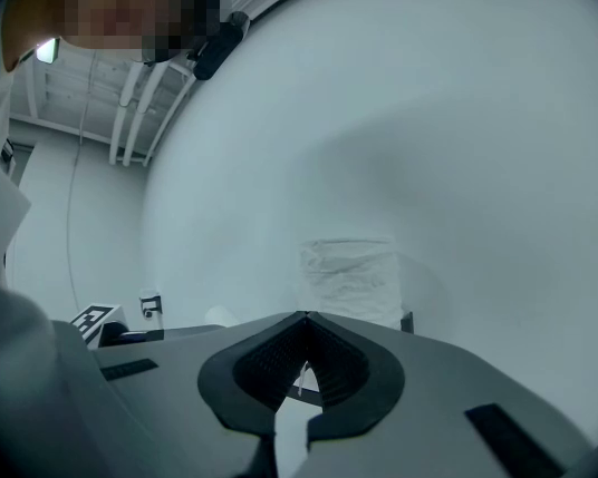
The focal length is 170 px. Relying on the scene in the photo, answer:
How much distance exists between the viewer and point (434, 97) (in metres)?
0.148

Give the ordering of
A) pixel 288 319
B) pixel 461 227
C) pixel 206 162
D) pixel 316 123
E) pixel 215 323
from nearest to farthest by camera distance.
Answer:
pixel 288 319 < pixel 461 227 < pixel 316 123 < pixel 215 323 < pixel 206 162

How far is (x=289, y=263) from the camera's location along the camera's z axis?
275 mm

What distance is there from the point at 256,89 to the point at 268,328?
60.3 cm

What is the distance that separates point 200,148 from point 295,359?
29.47 inches

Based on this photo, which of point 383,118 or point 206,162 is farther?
point 206,162

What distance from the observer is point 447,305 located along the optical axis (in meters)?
0.146

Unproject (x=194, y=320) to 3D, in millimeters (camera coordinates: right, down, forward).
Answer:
(-337, 265, 479)

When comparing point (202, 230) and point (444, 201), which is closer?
point (444, 201)

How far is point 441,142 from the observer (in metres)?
0.152

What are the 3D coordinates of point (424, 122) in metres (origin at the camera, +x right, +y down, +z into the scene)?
(0.169, -0.158, 0.162)

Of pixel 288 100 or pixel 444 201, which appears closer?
pixel 444 201

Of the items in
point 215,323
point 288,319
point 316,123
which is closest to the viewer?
point 288,319

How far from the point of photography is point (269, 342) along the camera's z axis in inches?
2.89

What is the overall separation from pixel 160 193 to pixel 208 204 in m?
0.832

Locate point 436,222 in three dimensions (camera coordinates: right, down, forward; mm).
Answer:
(160, -17, 159)

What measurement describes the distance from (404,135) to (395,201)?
0.319ft

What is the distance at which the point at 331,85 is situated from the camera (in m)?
0.249

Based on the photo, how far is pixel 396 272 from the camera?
0.184 m

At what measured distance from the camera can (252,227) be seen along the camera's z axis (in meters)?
0.334

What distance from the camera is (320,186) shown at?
0.252 metres

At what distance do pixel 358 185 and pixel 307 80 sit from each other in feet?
0.970

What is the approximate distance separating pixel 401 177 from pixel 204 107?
0.974 metres
